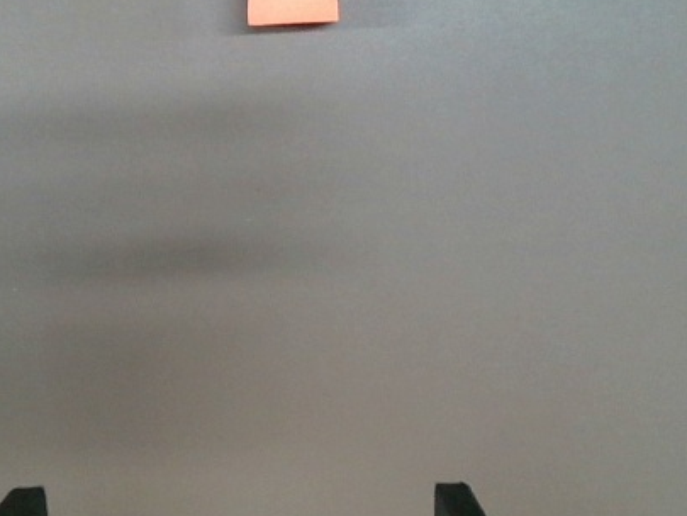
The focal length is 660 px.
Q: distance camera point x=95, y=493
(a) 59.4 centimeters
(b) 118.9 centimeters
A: a
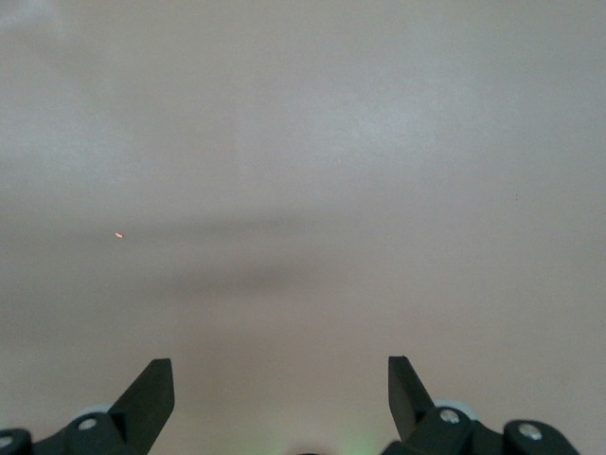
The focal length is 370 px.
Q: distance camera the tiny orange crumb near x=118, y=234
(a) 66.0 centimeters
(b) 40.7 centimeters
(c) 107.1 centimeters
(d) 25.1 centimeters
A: a
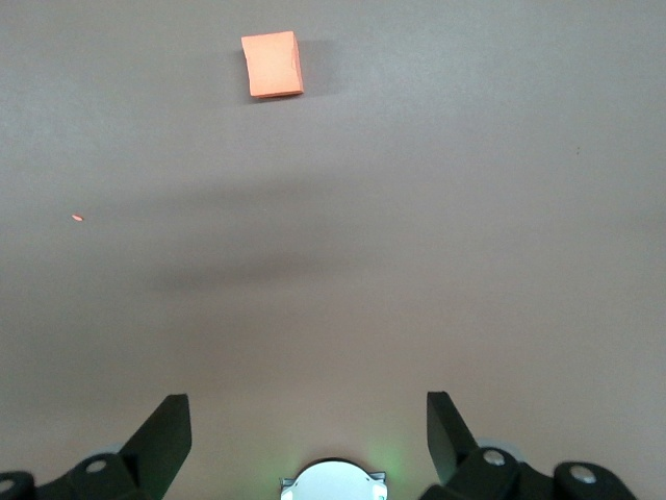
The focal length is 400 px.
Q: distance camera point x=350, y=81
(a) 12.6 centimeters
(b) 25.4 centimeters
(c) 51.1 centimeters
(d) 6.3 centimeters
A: c
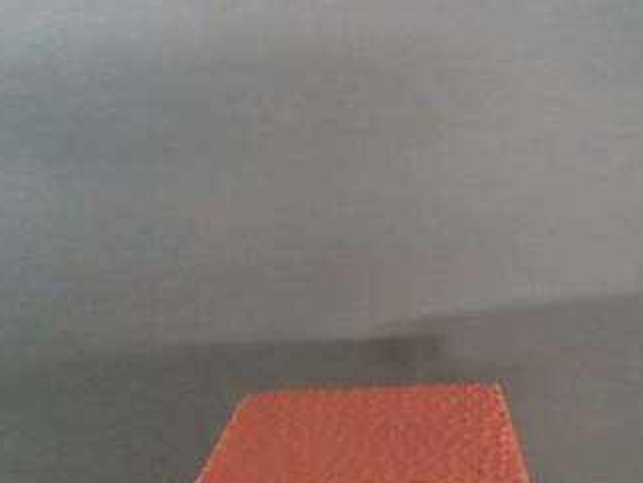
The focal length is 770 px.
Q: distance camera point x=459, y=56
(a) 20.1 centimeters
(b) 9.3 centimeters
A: a
